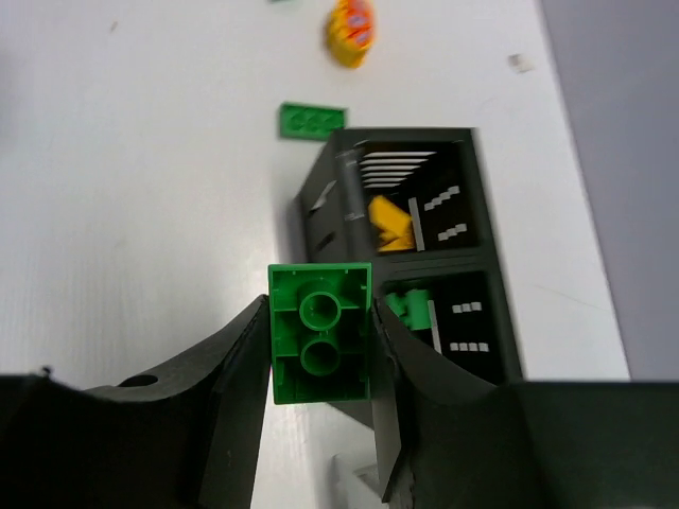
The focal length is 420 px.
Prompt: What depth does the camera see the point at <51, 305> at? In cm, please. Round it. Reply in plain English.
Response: That's 32 centimetres.

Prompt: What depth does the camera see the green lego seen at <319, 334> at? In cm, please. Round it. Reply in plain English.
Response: That's 13 centimetres.

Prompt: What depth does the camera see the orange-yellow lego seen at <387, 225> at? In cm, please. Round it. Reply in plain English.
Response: That's 32 centimetres.

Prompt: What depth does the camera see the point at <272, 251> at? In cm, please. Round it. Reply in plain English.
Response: That's 37 centimetres.

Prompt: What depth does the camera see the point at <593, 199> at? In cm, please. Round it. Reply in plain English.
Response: That's 48 centimetres.

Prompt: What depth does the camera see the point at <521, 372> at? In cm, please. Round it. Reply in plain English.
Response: That's 27 centimetres.

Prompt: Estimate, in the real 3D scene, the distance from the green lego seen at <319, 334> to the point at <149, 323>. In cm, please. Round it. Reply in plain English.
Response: Somewhere around 25 centimetres.

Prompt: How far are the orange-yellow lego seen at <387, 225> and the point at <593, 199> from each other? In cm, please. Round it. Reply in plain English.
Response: Looks like 31 centimetres.

